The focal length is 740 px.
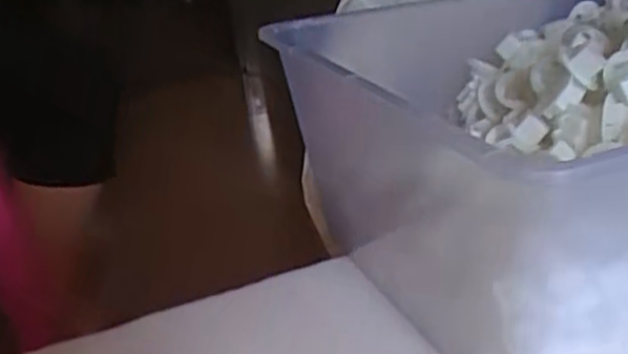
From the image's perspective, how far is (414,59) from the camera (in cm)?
52.6

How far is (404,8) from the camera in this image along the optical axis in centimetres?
50.7

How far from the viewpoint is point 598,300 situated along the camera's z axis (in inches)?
11.08

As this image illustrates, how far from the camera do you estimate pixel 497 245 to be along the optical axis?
304 mm

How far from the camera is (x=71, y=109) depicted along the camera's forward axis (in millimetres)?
1163

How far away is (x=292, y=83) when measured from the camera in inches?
17.04

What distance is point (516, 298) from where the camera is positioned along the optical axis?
29.6cm

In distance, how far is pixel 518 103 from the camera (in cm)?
46.3

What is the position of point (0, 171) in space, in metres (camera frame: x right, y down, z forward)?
(-0.435, -0.003, 1.091)

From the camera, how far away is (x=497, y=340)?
1.052 ft
